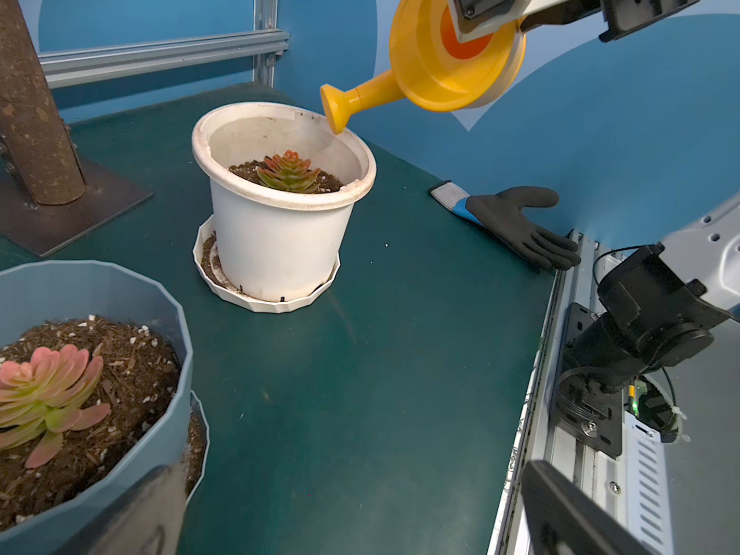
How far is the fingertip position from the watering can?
The watering can is 10.4 inches away.
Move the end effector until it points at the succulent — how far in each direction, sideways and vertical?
Correction is 2.4 inches to the left and 0.6 inches up.
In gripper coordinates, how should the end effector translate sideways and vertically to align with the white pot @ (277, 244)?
The alignment correction needed for the white pot @ (277, 244) in the end effector's frame is 2.7 inches to the left and 1.3 inches down.
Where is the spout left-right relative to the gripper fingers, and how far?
0.6 inches to the left to line up with the spout.
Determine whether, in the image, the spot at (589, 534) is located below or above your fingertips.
In the image, the spot at (589, 534) is below the fingertips.
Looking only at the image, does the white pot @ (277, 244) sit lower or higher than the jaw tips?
The white pot @ (277, 244) is higher in the image.
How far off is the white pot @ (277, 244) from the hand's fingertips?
approx 9.3 inches
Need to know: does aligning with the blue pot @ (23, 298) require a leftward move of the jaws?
yes
